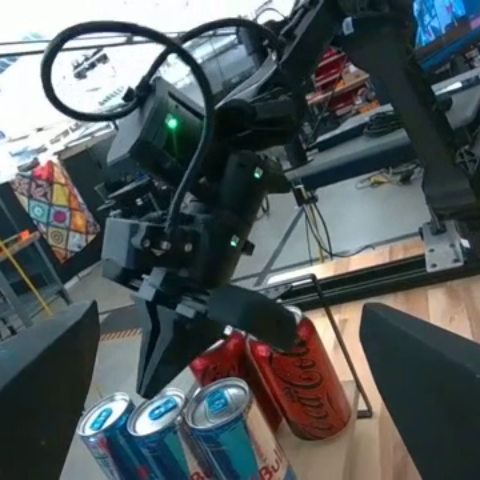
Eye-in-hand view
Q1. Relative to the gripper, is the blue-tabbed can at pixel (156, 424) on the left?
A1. yes

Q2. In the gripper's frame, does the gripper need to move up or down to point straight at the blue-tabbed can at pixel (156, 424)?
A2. It's down.

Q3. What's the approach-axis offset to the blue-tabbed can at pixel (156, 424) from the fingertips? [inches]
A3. 6.6 inches more.

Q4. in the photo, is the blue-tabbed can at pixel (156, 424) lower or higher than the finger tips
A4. In the photo, the blue-tabbed can at pixel (156, 424) appears lower than the finger tips.

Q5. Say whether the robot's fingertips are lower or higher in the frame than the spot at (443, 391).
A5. In the frame, the robot's fingertips appear higher than the spot at (443, 391).

